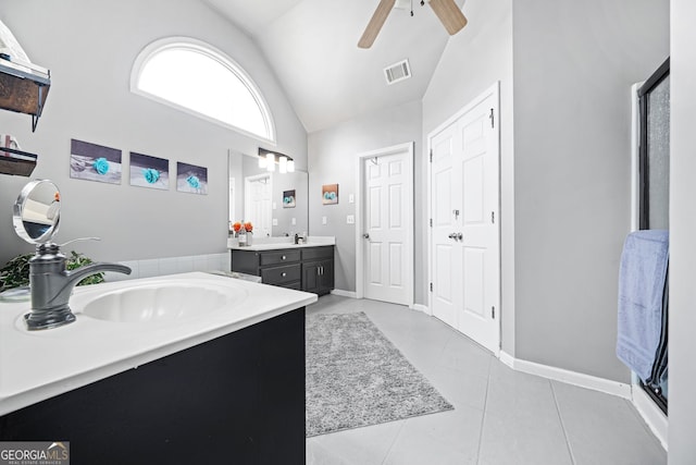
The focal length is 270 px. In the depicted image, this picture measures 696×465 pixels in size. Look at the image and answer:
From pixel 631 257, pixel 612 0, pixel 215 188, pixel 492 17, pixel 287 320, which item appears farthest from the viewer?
pixel 215 188

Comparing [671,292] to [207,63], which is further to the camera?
[207,63]

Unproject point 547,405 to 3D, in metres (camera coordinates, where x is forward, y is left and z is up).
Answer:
(1.47, -1.09, -0.94)

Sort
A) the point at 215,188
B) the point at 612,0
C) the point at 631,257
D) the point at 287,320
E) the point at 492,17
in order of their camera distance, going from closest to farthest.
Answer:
1. the point at 287,320
2. the point at 631,257
3. the point at 612,0
4. the point at 492,17
5. the point at 215,188

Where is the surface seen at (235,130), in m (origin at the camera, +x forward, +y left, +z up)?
(3.02, 1.26, 1.15)

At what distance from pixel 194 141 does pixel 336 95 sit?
6.20 ft

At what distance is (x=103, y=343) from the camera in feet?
1.56

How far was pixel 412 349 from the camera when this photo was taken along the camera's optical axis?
219 cm

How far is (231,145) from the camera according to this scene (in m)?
2.98

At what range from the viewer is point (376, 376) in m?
1.78

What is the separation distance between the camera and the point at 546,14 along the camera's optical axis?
5.77 feet

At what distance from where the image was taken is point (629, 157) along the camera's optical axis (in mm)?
1561

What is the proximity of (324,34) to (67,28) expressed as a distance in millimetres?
2179

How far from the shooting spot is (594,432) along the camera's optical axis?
1.27 metres

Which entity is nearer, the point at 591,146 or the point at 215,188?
the point at 591,146

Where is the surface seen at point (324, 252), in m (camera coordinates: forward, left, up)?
(3.82, 0.33, -0.28)

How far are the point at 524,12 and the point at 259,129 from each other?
2818 millimetres

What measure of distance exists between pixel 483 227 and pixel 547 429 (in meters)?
1.36

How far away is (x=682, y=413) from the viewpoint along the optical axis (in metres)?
0.72

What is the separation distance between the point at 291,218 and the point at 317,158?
992 mm

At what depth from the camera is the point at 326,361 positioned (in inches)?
78.1

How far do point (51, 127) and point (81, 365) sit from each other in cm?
236

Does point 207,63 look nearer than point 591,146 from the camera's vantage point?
No
